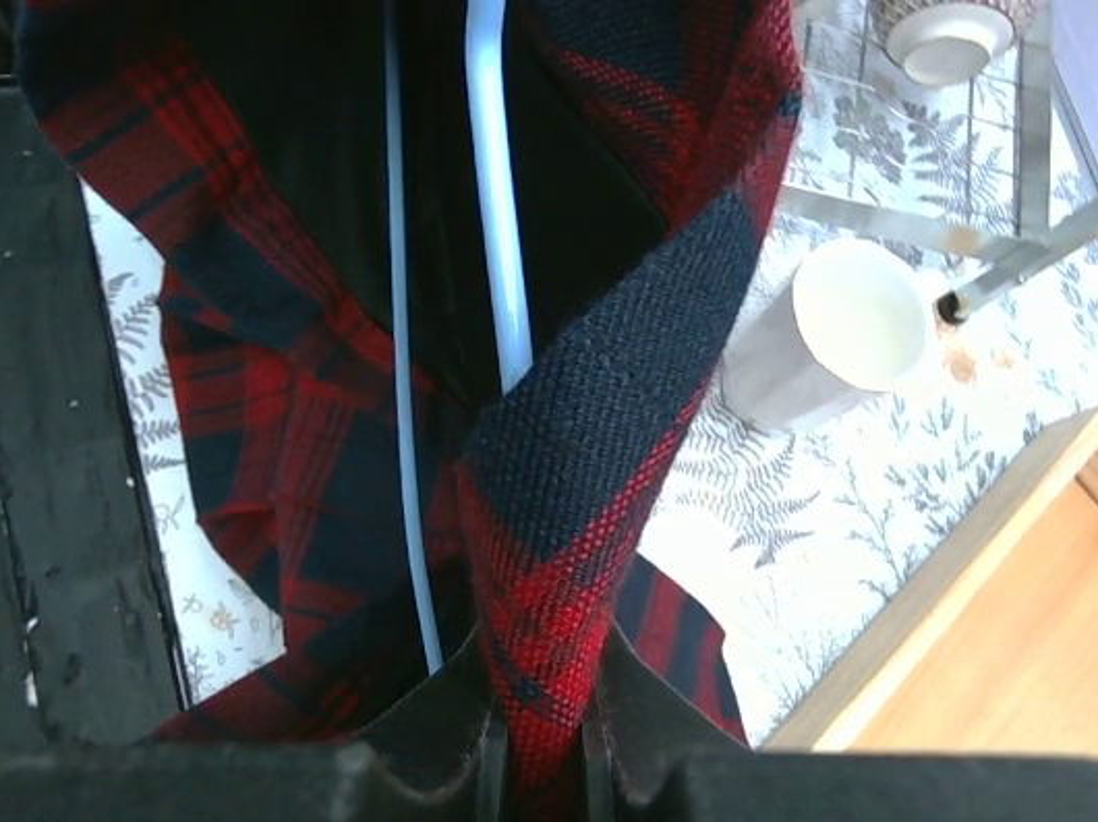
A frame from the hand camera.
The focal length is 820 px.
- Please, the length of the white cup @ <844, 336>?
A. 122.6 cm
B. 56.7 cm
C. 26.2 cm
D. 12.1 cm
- D
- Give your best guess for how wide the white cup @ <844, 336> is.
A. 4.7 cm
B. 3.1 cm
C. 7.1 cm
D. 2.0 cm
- C
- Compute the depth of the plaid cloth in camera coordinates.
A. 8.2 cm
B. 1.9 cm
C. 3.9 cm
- A
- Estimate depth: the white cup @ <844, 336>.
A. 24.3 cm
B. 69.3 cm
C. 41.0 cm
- C
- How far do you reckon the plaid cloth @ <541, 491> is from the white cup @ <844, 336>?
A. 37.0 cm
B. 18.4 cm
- A
